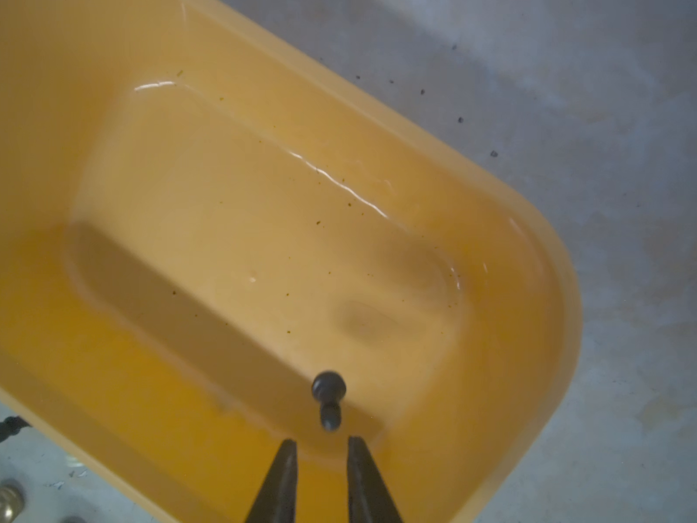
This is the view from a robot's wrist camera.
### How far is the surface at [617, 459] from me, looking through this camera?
16.7 centimetres.

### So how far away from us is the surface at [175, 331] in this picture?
16.8 centimetres.

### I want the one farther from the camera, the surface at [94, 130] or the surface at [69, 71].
The surface at [94, 130].

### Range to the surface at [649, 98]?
15.8 centimetres.

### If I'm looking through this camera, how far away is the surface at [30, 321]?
13.1 centimetres.

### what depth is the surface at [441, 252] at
15.9 centimetres.

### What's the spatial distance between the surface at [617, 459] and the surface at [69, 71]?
32.6 centimetres.

